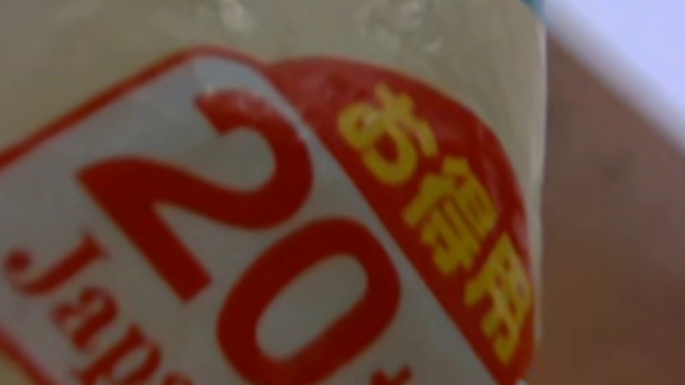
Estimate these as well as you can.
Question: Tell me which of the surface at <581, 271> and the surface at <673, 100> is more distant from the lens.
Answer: the surface at <673, 100>

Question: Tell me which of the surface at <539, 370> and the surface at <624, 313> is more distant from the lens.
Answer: the surface at <624, 313>

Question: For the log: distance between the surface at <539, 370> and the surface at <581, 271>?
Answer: 3.1 in

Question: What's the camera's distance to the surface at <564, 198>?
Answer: 12.7 in

